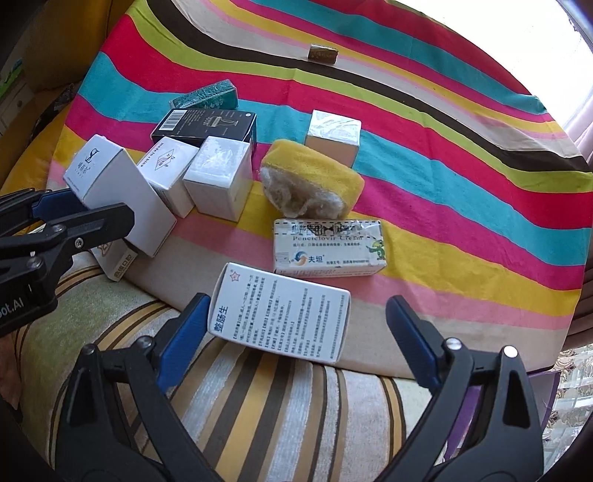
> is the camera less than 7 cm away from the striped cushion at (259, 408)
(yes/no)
No
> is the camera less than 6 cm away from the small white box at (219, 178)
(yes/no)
No
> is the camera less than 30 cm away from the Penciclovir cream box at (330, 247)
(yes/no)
Yes
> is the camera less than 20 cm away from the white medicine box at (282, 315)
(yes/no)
Yes
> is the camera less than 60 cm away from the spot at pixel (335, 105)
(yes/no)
Yes
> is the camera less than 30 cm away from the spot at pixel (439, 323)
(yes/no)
Yes
